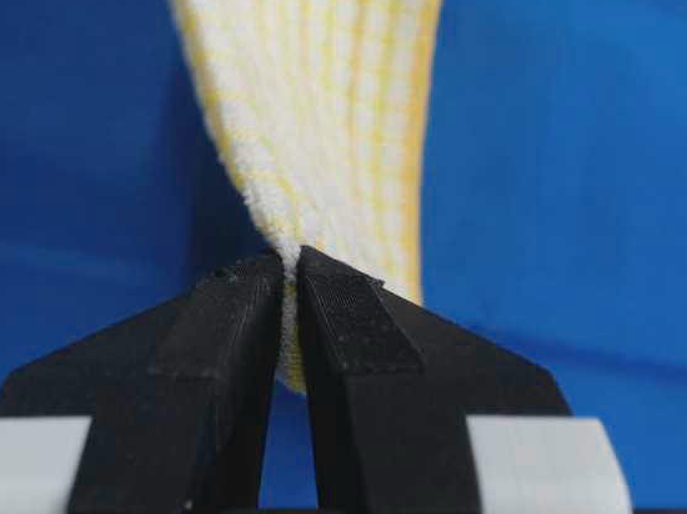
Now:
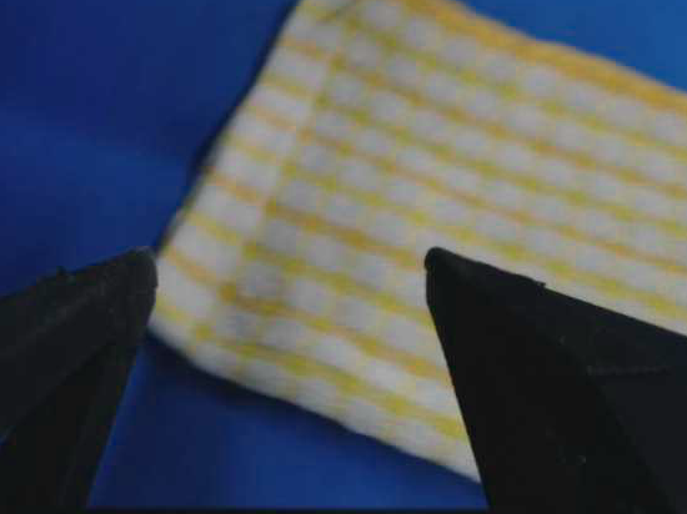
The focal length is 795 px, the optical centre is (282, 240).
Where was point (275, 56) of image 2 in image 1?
out of view
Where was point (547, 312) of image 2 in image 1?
on the gripper
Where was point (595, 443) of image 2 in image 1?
on the gripper
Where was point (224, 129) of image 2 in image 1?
out of view
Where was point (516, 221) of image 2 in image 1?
out of view
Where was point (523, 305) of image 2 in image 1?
on the gripper
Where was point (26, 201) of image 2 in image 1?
out of view
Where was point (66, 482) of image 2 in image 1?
on the gripper
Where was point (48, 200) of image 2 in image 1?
out of view
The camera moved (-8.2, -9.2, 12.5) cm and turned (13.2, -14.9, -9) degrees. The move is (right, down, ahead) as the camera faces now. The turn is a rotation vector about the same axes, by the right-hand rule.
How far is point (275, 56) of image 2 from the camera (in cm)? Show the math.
Same point in image 1: out of view, so can't triangulate
Depth by eye ≈ 24.8 cm
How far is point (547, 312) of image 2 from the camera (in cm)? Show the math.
Same point in image 1: it moves with the camera, so can't triangulate
Depth by eye ≈ 11.7 cm
